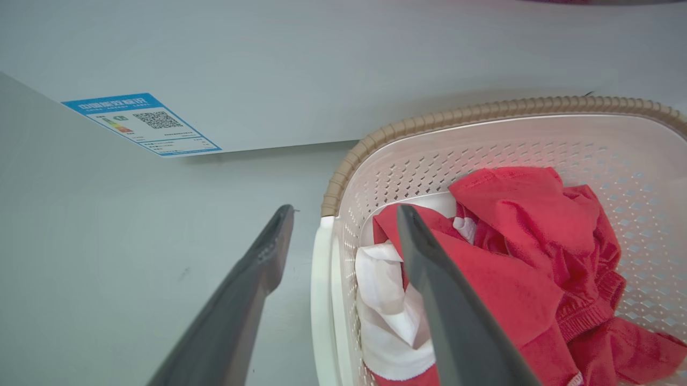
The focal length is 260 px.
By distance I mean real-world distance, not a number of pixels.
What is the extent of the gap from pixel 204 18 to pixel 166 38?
0.028 meters

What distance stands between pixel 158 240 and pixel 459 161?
1.114 feet

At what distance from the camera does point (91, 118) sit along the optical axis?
8.00 inches

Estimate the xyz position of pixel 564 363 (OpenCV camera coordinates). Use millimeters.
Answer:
(166, 120, 186)

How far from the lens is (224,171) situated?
12.80 inches

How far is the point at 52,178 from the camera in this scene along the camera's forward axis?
0.318 metres

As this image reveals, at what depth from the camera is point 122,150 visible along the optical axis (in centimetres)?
32.9

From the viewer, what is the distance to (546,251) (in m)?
0.205

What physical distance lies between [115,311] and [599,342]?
47.8 centimetres

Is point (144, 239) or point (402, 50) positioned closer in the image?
point (402, 50)

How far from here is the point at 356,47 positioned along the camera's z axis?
0.164 m

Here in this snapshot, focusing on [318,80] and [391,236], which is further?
[391,236]

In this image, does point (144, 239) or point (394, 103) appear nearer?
point (394, 103)

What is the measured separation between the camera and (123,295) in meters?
0.291

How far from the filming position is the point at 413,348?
0.643 ft

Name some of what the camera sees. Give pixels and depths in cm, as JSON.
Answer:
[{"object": "blue label", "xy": [143, 123], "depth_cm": 21.9}]

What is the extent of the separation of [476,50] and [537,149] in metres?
0.104

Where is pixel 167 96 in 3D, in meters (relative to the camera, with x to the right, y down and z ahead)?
(-0.130, -0.079, 0.188)
